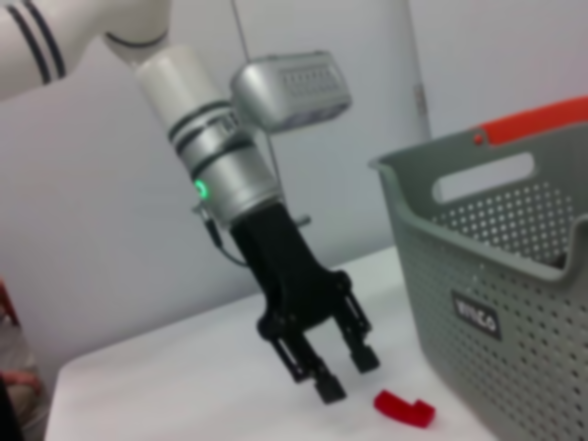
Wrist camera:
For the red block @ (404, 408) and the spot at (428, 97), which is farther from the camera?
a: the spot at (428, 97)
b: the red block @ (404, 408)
a
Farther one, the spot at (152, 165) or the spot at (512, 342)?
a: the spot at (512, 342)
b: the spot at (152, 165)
b
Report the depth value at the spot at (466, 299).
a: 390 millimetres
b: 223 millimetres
a
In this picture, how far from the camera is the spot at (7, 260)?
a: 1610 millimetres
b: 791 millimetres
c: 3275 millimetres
b
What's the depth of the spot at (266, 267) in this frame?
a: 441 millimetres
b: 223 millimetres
a
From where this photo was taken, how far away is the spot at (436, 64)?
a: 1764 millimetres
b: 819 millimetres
b
